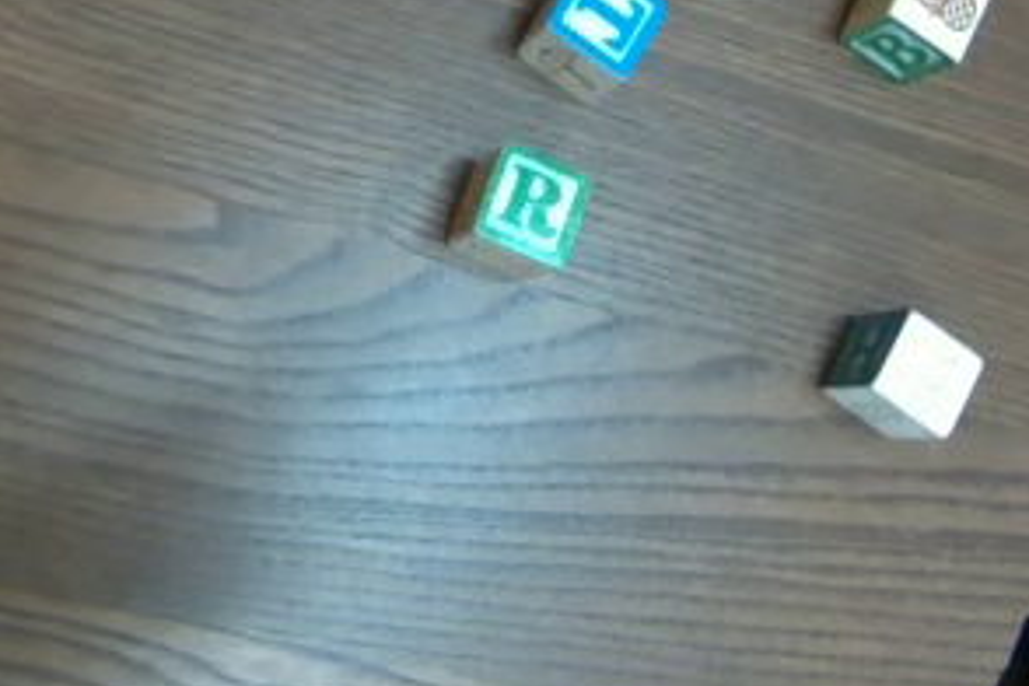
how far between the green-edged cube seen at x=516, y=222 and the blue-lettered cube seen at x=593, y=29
~6.5 cm
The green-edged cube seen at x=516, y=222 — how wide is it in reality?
Looks like 3.6 cm.
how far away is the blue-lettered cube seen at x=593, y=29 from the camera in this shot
Roughly 34.4 cm.
